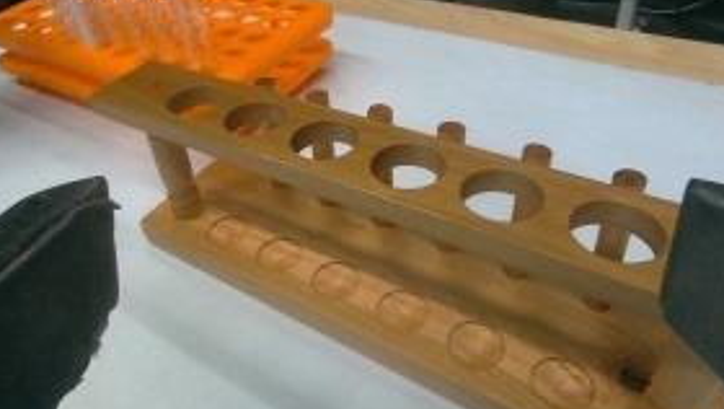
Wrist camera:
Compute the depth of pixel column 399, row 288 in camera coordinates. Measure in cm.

Around 22.6 centimetres.

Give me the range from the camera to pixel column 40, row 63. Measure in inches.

Estimated at 14.9 inches.

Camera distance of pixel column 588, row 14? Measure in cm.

About 183.7 centimetres.

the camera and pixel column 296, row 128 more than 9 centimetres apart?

yes

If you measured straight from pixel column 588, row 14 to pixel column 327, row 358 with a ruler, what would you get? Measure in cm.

It comes to 190.7 centimetres.

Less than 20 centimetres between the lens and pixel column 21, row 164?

no

